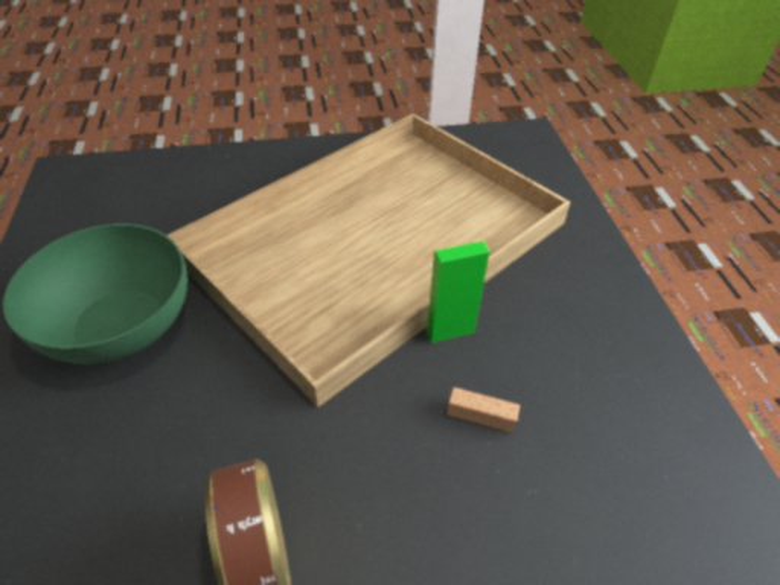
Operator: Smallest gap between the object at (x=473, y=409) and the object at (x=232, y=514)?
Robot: Approximately 14.5 cm.
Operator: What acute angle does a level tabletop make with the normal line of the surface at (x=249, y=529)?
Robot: Approximately 71 deg.
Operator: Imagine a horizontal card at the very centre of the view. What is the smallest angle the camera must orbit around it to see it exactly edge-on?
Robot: Approximately 48 deg.
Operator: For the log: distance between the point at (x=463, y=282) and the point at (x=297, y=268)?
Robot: Approximately 18.1 cm.
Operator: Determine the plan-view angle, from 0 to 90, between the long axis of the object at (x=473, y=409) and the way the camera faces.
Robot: Approximately 73 deg.
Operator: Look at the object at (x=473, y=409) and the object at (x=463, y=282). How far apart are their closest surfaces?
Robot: Approximately 5.9 cm.
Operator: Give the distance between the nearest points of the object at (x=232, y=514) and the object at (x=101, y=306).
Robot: Approximately 13.9 cm.
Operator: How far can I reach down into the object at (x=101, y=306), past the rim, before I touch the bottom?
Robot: Approximately 5.4 cm.
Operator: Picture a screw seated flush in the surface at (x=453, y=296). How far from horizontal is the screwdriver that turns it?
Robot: Approximately 0 deg.
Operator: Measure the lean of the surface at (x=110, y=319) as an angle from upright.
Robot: Approximately 90 deg.
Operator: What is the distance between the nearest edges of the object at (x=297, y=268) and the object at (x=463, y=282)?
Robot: Approximately 0.5 cm.
